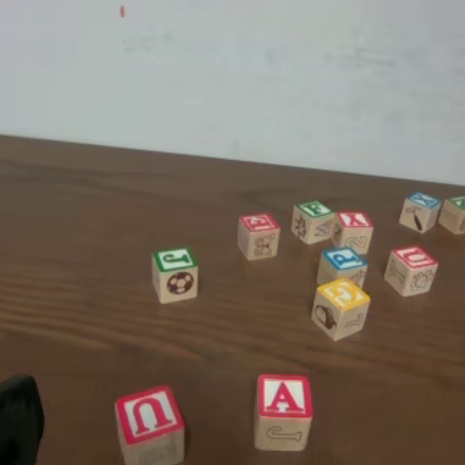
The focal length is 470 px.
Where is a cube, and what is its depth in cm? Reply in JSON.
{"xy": [341, 301], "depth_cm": 34.3}
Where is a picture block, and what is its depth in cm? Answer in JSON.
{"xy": [258, 228], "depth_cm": 41.8}
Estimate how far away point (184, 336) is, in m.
0.340
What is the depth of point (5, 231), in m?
0.433
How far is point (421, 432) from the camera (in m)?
0.288
